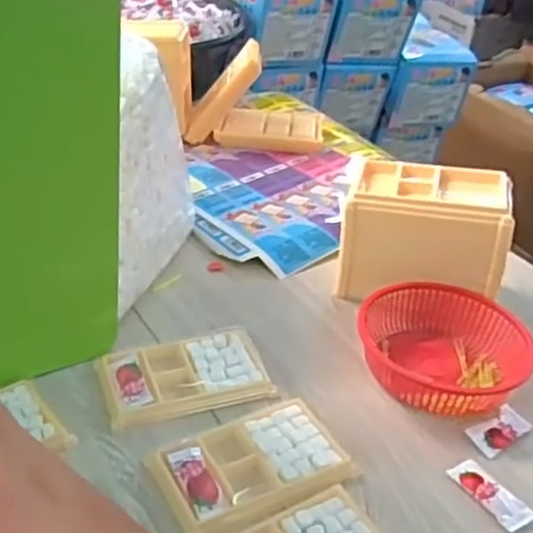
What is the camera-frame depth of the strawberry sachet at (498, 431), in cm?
53.9
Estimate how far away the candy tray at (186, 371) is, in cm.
58.3
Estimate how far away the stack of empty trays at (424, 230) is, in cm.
66.0
